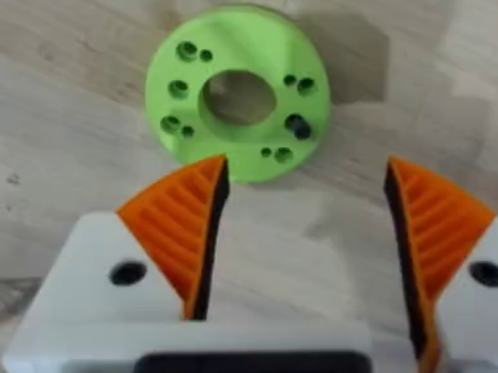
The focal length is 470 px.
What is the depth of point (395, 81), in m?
0.246
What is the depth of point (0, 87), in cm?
24.4
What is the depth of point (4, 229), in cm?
28.6
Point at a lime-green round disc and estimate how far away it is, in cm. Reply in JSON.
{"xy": [239, 38], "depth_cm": 21.3}
